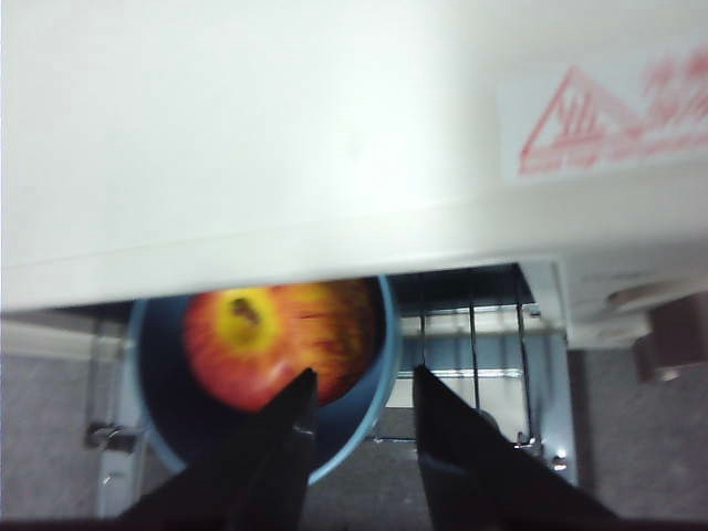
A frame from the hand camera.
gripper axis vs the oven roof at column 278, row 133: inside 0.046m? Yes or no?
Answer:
no
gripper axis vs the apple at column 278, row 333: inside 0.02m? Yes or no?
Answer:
no
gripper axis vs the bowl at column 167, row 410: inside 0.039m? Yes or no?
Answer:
no
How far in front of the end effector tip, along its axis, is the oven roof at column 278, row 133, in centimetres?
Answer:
1.4cm
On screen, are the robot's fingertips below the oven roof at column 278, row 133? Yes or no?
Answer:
yes
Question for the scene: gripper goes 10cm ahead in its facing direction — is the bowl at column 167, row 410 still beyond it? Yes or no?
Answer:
no
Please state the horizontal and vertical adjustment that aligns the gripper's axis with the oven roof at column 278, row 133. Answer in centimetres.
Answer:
left: 2.0cm; up: 5.9cm
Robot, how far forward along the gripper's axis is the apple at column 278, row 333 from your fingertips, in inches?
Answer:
2.1in
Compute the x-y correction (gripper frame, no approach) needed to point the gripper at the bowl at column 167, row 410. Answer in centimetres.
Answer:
left: 7.9cm; down: 5.5cm
